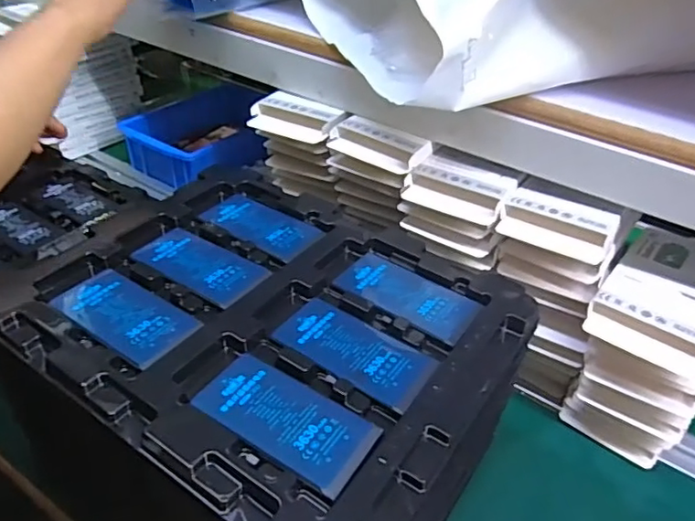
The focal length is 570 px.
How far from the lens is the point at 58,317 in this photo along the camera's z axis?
1.059ft

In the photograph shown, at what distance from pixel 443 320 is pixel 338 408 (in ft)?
0.301

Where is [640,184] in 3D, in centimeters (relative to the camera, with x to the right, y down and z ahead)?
(21.0, -5.5, 40.6)

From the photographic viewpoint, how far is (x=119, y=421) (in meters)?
0.276

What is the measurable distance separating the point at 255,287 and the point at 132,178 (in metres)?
0.484

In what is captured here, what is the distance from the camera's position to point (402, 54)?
45.1cm

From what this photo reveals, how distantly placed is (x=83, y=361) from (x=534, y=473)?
0.333 metres

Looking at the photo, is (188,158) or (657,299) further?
(188,158)

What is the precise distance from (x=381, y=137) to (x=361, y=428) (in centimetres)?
27.5

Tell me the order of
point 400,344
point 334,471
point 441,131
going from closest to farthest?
point 334,471 < point 400,344 < point 441,131

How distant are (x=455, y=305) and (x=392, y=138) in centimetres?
18.1

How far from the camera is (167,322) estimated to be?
0.325m

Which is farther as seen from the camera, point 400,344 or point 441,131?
point 441,131

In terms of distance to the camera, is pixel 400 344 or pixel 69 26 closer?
pixel 400 344

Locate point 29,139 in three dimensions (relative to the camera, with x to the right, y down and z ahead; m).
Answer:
(-0.225, -0.086, 0.402)

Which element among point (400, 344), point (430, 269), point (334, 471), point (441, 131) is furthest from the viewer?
point (441, 131)

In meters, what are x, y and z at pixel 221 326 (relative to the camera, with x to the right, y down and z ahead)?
(-0.072, 0.038, 0.325)

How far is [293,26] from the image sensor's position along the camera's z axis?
512mm

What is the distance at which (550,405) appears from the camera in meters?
0.486

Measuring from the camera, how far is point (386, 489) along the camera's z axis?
0.255 meters

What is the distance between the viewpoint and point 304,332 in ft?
1.070

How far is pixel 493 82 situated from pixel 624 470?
1.029 feet

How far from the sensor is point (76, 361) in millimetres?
295
